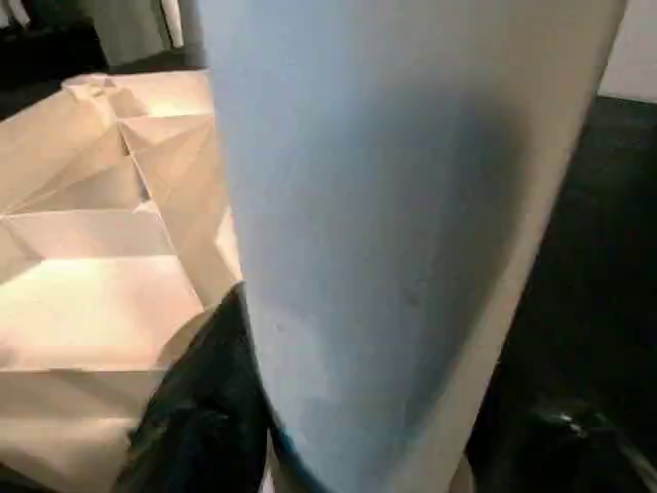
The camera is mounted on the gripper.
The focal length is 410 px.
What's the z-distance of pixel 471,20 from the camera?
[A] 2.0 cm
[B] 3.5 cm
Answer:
[B]
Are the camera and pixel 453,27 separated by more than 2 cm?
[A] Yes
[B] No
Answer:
[A]
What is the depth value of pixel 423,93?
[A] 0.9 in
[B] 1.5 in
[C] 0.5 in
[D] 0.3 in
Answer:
[B]
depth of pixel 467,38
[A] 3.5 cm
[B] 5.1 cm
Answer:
[A]
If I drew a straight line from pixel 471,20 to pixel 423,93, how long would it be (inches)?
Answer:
0.3 in.
